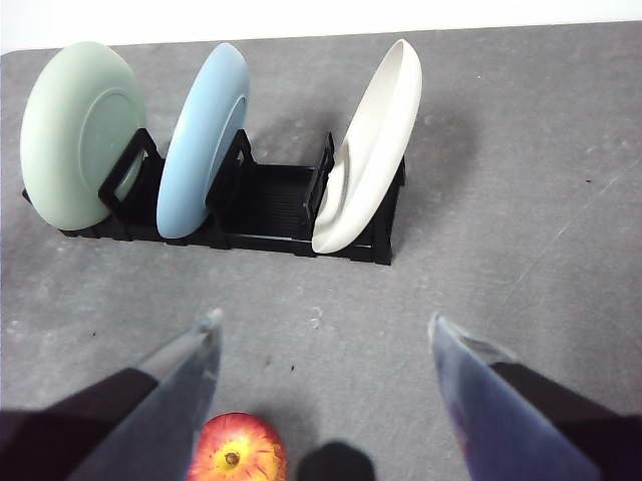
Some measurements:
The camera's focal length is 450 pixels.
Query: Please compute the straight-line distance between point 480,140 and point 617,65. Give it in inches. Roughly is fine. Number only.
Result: 8
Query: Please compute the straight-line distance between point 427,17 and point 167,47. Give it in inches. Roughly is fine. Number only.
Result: 17
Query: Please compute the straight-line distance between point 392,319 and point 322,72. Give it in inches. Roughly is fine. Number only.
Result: 16
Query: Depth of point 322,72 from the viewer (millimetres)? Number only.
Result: 659
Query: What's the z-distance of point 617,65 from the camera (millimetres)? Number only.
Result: 550
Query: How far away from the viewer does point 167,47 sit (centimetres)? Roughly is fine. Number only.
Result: 78
